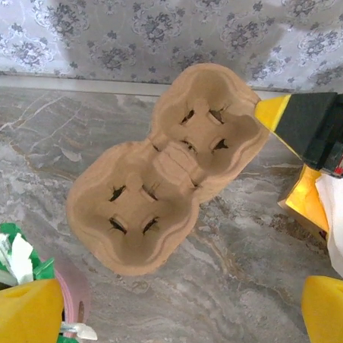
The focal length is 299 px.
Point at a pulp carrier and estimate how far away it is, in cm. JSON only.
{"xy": [158, 189], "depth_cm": 30.0}
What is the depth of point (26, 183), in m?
0.393
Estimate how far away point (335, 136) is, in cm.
25.1
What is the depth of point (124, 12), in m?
0.355
